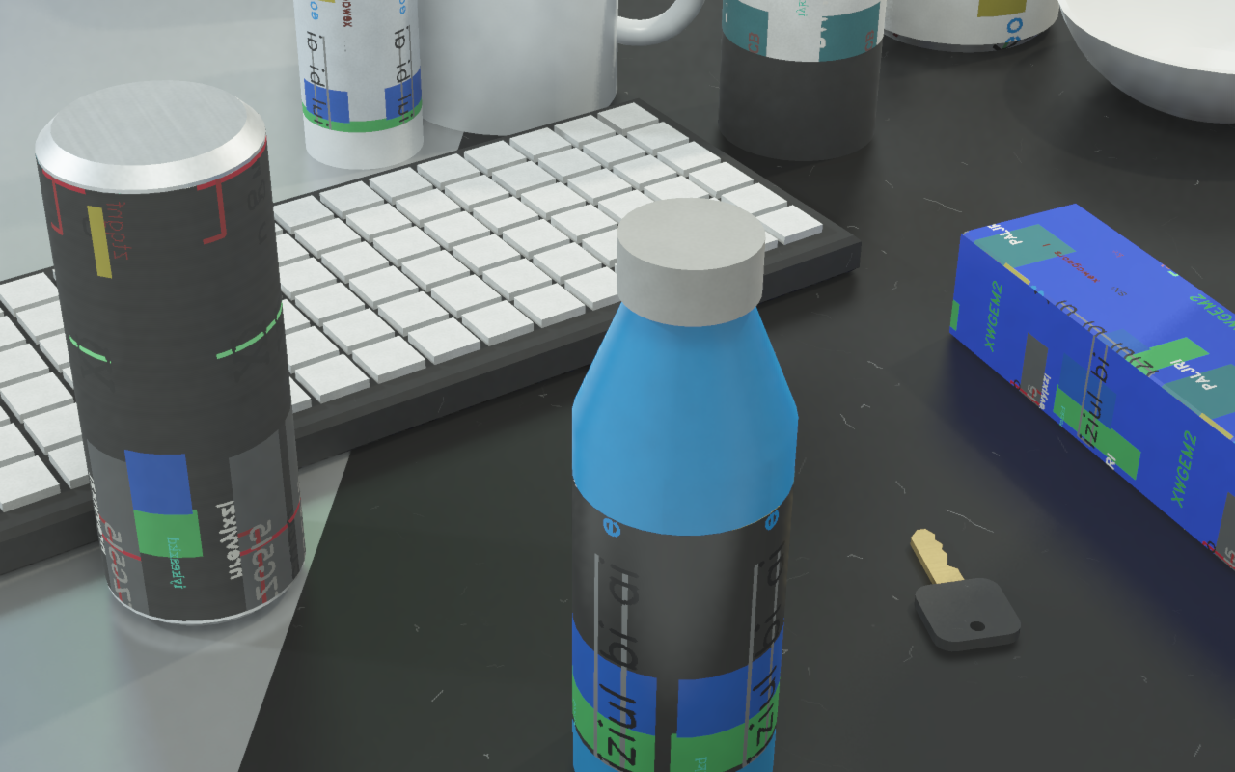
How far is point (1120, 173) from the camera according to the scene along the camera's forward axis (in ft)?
2.44

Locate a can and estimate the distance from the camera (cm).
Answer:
(177,345), 47.5 cm

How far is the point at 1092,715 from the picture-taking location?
1.646ft

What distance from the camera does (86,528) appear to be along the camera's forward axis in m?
0.55

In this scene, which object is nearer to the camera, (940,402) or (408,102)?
(940,402)

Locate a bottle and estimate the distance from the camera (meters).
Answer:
(681, 505), 0.416 meters

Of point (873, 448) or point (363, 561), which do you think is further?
point (873, 448)

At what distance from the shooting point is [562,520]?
0.57 m

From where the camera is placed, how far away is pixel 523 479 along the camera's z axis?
58.2 centimetres

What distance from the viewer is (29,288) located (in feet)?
2.08

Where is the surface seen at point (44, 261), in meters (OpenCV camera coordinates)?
(-0.193, -0.042, 0.684)

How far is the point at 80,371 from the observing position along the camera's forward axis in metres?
0.49

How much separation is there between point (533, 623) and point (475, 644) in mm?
17

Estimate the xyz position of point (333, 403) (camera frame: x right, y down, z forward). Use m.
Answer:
(-0.083, 0.005, 0.588)

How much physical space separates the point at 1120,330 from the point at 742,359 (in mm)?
208

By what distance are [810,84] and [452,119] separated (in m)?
0.14

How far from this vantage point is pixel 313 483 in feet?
1.90

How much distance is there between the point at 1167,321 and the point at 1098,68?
22.2cm

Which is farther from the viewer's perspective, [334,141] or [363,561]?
[334,141]
